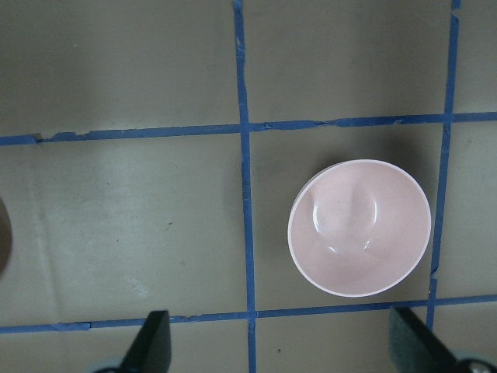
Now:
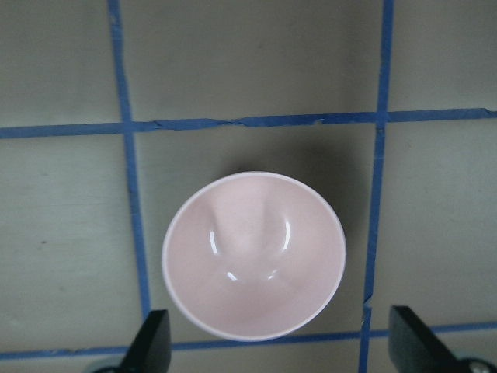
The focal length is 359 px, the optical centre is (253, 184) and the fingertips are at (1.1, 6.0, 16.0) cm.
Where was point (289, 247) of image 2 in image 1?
[376, 225]
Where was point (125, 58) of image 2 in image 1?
[245, 72]
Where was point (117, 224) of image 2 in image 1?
[231, 209]
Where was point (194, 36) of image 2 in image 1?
[301, 54]
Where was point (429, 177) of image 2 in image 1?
[486, 167]
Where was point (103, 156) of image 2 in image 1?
[224, 152]
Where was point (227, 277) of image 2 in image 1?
[325, 250]
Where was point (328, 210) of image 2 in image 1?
[419, 189]
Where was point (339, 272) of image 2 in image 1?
[424, 242]
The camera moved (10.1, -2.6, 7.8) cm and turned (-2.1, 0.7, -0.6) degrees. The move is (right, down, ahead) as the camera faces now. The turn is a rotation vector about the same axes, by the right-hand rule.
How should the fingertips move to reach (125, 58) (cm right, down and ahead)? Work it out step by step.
Match in image 1: (245, 72)
Lens distortion: small
With the camera's turn undone = (245, 72) rotated by (2.1, -0.7, 0.6) degrees = (242, 57)
Disparity in x = 242 - 125 = 117 px
Pixels from centre = 242 - 253 = -11 px
Depth = (focal length * move right - pixels from centre * move ahead) / disparity = (359 * 10.1 - (-11) * 7.8) / 117 = (3625.9 - (-85.8)) / 117 = 3711.7 / 117 = 31.7 cm
Right of the camera = (x - centre x) * depth / focal length = (125 - 253) * 31.7 / 359 = -11.3 cm
Down from the camera = (y - centre y) * depth / focal length = (58 - 184) * 31.7 / 359 = -11.1 cm
Offset = (right, down, depth) - fingertips = (-11.3, -11.1, 31.7) - (1.1, 6.0, 16.0) = (-12.4, -17.1, 15.7) cm
Would closing now pinch that exact spot? no
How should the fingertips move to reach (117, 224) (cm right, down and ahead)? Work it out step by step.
Match in image 1: (231, 209)
Lens distortion: small
With the camera's turn undone = (231, 209) rotated by (2.1, -0.7, 0.6) degrees = (226, 196)
Disparity in x = 226 - 117 = 109 px
Pixels from centre = 226 - 253 = -27 px
Depth = (focal length * move right - pixels from centre * move ahead) / disparity = (359 * 10.1 - (-27) * 7.8) / 109 = (3625.9 - (-210.6)) / 109 = 3836.5 / 109 = 35.2 cm
Right of the camera = (x - centre x) * depth / focal length = (117 - 253) * 35.2 / 359 = -13.3 cm
Down from the camera = (y - centre y) * depth / focal length = (224 - 184) * 35.2 / 359 = 3.9 cm
Offset = (right, down, depth) - fingertips = (-13.3, 3.9, 35.2) - (1.1, 6.0, 16.0) = (-14.4, -2.1, 19.2) cm
Would closing now pinch that exact spot? no
